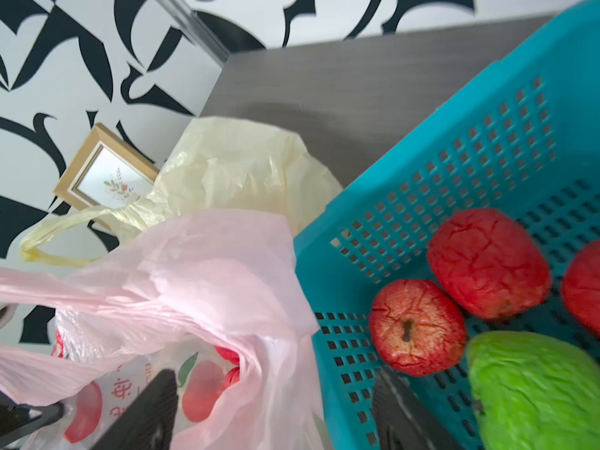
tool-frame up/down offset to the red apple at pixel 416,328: down by 0.064 meters
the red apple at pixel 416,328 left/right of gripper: right
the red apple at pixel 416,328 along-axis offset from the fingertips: 0.084 meters
